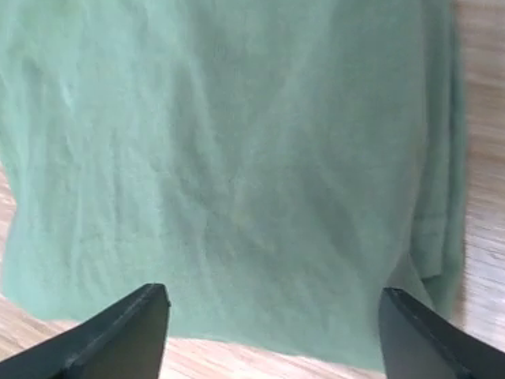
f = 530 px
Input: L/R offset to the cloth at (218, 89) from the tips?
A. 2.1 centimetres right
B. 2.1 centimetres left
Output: B.
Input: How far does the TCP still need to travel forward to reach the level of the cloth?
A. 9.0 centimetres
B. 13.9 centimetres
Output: A.
